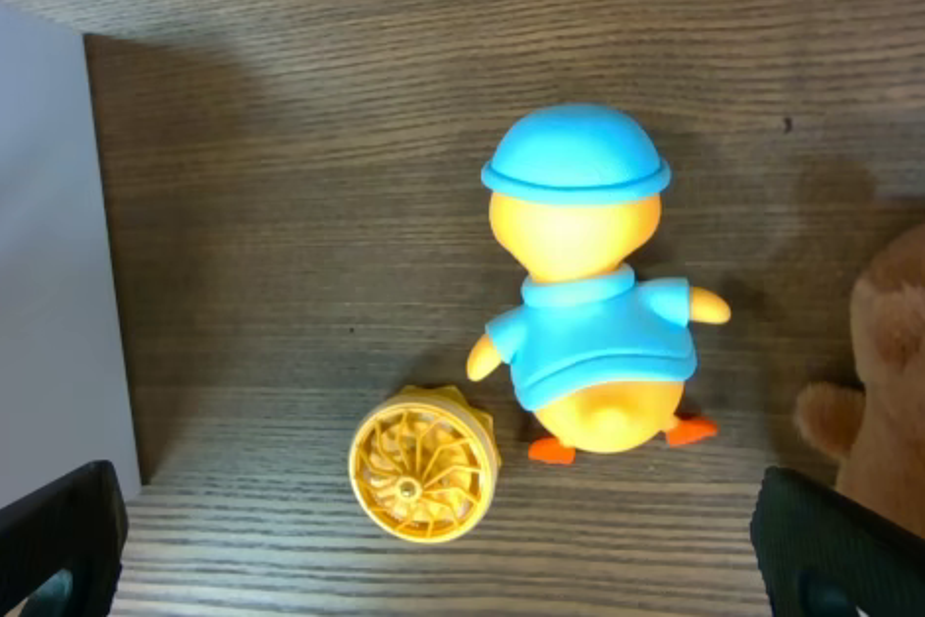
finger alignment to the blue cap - 36 mm right, 25 mm up
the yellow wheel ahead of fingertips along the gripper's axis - 94 mm
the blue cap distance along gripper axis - 97 mm
